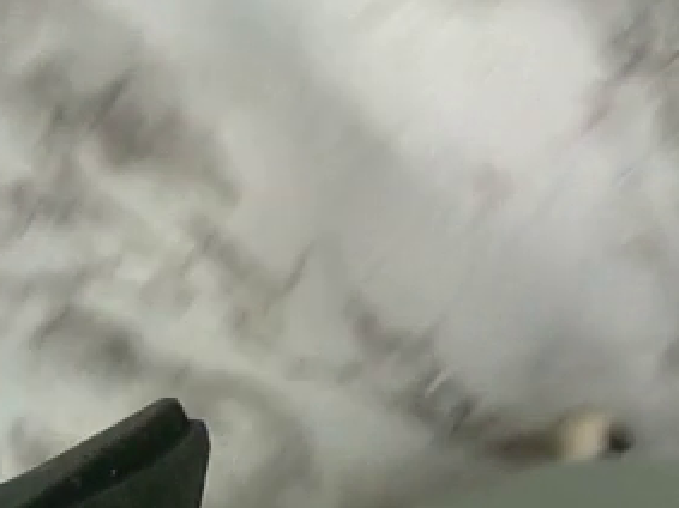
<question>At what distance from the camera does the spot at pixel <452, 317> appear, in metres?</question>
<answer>0.268 metres</answer>
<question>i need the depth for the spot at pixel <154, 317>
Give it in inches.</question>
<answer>9.9 inches</answer>
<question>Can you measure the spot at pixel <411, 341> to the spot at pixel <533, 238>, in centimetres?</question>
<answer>4.6 centimetres</answer>
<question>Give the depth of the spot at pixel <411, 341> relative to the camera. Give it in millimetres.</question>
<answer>268 millimetres</answer>
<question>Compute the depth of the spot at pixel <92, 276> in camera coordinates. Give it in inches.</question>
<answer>9.7 inches</answer>
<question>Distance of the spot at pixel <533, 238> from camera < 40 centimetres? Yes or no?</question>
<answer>yes</answer>
